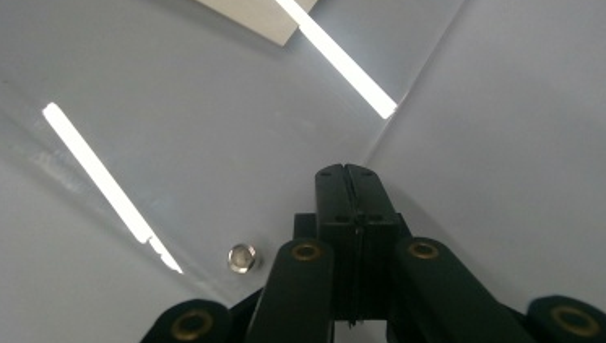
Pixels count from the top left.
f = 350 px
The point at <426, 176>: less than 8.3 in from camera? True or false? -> True
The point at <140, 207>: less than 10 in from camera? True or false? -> True
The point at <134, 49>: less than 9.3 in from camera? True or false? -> True
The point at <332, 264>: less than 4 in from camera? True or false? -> True
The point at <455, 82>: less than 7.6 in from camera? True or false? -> True
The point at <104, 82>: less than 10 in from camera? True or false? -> True
